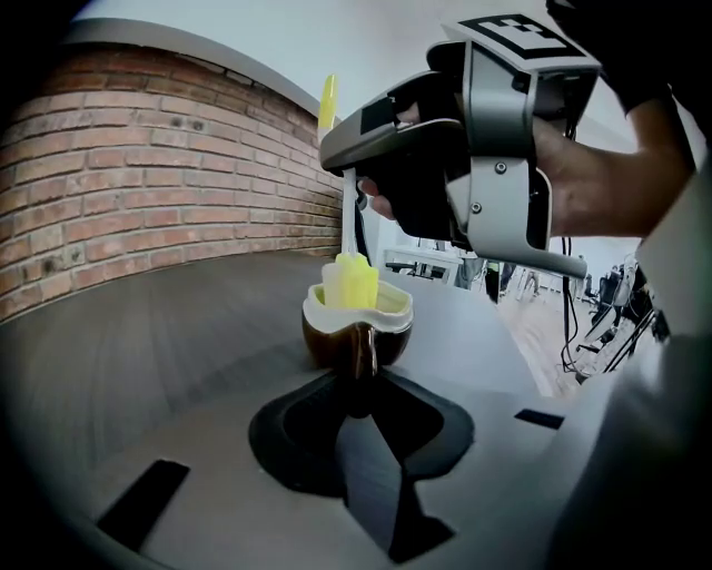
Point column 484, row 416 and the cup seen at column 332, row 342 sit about 0.137 m from each other.
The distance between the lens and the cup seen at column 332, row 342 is 0.096 m.
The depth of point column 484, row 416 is 0.093 m.
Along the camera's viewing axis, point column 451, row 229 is 0.119 m out.
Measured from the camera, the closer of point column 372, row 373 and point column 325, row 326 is point column 372, row 373.
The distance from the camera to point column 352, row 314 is 0.095 m.
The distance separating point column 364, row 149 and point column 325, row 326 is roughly 0.124 m.
